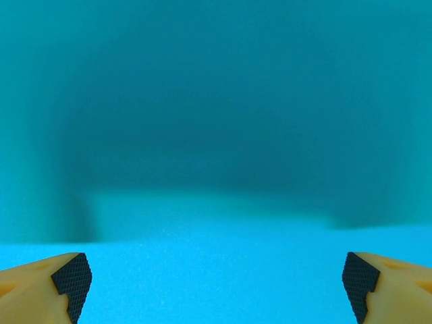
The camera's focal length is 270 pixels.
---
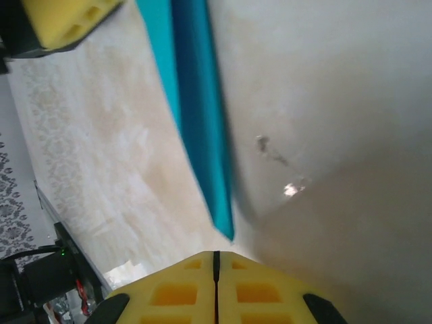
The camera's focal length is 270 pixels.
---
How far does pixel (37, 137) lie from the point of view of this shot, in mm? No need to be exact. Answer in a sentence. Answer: Measured from the camera, pixel (37, 137) is 413 mm away.
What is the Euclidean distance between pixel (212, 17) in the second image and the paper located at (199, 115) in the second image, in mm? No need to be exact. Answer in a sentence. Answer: Measured point to point, pixel (212, 17) in the second image and the paper located at (199, 115) in the second image are 31 mm apart.
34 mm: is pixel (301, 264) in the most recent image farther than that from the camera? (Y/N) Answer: Y
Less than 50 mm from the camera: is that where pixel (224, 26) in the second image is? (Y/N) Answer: N
